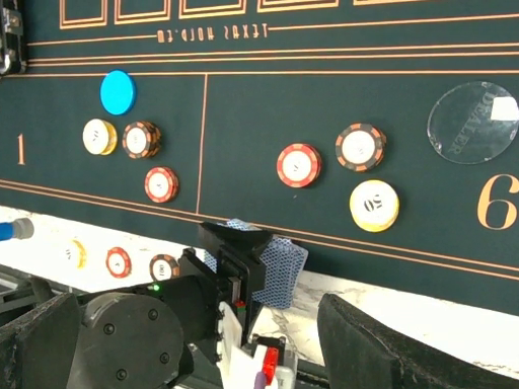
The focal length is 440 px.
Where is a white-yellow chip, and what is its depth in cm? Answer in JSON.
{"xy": [375, 203], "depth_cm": 38.0}
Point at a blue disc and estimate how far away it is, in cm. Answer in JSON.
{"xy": [119, 86], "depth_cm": 51.5}
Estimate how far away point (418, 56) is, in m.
0.362
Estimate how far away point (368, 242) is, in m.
0.408
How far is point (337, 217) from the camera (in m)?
0.419
